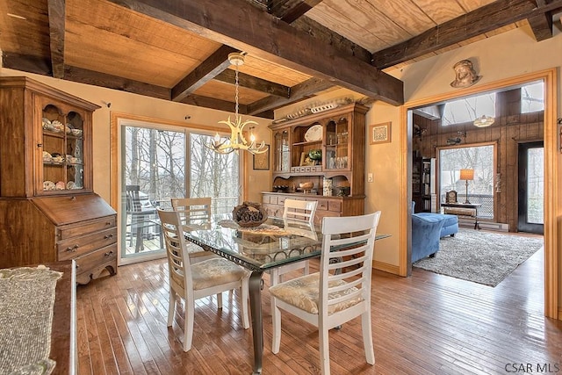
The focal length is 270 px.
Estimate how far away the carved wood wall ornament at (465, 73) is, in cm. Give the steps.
Endpoints: (454, 76), (481, 76)
Actual span ≈ 27.5 cm
Span in the image = 481 - 454 = 27 px
Distance = focal length × actual span / span in the image = 270 × 27.5 / 27 = 275.0 cm
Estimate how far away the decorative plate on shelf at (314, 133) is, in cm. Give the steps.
Endpoints: (304, 133), (322, 133)
Actual span ≈ 29.8 cm
Span in the image = 322 - 304 = 18 px
Distance = focal length × actual span / span in the image = 270 × 29.8 / 18 = 447.0 cm
